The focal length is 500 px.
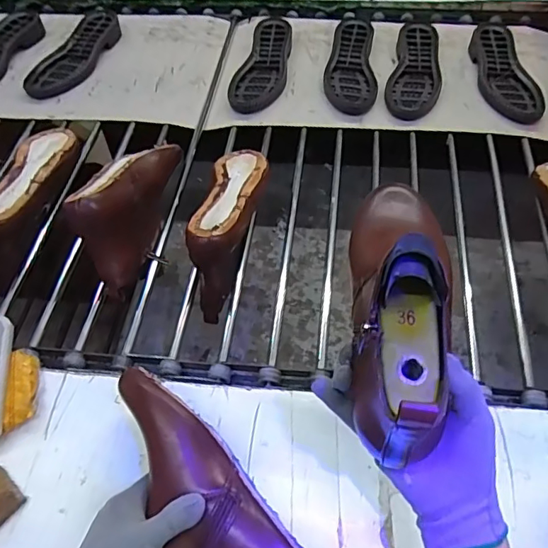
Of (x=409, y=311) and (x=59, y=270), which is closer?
(x=409, y=311)

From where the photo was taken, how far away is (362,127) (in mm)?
840

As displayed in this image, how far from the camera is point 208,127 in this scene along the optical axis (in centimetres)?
85.9

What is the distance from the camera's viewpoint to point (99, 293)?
25.62 inches

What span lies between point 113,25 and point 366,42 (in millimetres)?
499

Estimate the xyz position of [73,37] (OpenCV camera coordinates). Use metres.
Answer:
(-0.390, -0.462, 0.984)

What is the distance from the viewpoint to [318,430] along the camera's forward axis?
507mm

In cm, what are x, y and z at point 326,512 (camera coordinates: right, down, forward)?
(4.8, 21.8, 46.1)

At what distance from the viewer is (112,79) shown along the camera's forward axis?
3.053 ft

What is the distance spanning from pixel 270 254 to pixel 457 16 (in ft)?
2.12

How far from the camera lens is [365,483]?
474 millimetres

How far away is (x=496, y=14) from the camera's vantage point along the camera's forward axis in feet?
3.38

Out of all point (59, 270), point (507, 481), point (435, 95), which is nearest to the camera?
point (507, 481)

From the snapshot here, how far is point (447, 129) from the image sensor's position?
32.69 inches

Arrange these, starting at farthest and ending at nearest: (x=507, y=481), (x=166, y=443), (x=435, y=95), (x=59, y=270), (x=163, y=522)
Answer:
(x=435, y=95)
(x=59, y=270)
(x=507, y=481)
(x=166, y=443)
(x=163, y=522)

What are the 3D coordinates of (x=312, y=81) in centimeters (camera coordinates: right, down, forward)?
(7.0, -34.8, 90.9)

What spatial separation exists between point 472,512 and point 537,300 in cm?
56.8

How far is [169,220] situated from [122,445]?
1.095ft

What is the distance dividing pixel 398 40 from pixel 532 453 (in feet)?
2.50

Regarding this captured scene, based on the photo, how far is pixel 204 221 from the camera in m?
0.62

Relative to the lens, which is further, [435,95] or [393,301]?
[435,95]

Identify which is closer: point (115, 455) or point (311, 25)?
point (115, 455)

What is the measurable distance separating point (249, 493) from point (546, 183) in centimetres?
53.7
